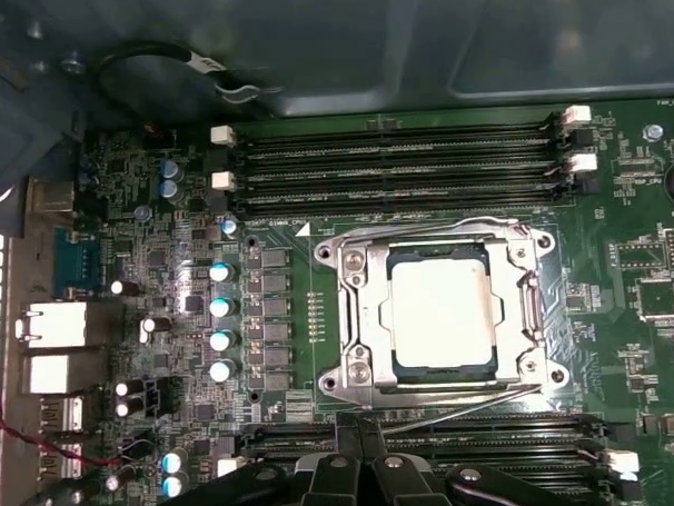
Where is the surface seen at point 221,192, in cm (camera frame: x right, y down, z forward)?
(-4.8, -2.5, 18.5)

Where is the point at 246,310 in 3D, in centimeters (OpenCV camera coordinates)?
(-3.9, 2.5, 19.0)

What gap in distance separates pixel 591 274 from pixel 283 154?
143 millimetres

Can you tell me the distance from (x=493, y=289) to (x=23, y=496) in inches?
7.76

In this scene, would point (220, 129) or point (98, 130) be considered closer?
point (220, 129)

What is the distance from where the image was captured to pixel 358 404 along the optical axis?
18.0 cm

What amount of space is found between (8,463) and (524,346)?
7.83 inches

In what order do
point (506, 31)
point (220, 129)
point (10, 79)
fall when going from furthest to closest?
point (220, 129) > point (506, 31) > point (10, 79)

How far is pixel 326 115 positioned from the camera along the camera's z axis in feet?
0.669

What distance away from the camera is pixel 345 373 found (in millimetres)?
181

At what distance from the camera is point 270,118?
0.204 metres

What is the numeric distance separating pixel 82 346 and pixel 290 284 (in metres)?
0.084

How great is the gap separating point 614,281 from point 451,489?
0.431 ft

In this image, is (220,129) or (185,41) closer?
(185,41)

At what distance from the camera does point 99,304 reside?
174 mm

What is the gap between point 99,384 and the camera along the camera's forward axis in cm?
18.4

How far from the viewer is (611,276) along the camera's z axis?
18.7cm

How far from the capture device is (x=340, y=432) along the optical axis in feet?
0.451

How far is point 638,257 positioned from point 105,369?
0.766 ft

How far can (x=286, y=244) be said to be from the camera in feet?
0.636

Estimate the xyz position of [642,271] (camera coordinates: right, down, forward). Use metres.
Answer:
(0.130, 0.008, 0.186)

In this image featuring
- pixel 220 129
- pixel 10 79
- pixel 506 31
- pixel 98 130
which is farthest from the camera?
pixel 98 130
